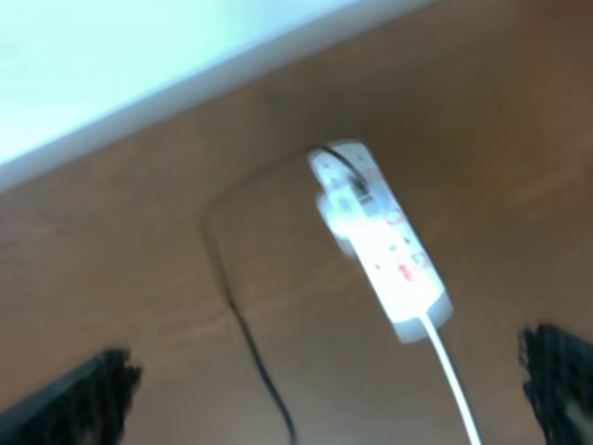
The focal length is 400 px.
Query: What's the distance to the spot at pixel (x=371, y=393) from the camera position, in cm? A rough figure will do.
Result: 40 centimetres
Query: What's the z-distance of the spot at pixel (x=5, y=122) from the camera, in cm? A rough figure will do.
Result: 52 centimetres
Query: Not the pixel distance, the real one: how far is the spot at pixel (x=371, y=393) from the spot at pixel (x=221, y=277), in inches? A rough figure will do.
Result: 8 inches
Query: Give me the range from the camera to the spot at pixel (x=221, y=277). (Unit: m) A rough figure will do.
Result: 0.47 metres
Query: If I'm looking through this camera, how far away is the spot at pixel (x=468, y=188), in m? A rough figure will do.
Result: 0.44 metres
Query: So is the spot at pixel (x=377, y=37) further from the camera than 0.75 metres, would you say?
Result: no
